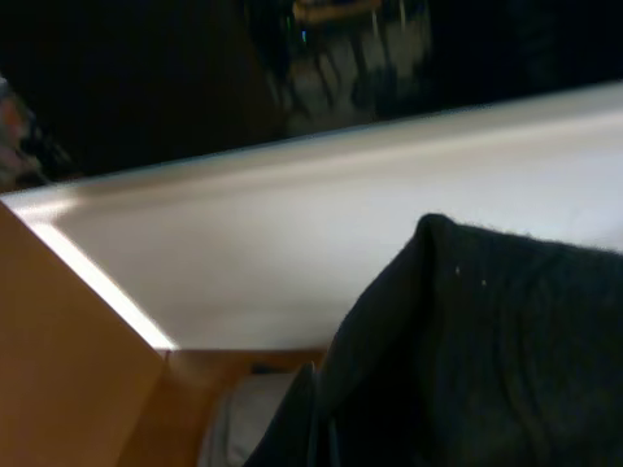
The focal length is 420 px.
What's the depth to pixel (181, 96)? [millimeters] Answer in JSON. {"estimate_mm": 564}
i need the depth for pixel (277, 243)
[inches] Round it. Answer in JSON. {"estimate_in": 23}
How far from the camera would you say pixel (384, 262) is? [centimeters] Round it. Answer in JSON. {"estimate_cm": 56}
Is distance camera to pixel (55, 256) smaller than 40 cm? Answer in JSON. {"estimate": false}
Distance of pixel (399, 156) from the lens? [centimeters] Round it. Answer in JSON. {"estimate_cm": 44}
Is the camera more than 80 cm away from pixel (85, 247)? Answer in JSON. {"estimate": false}
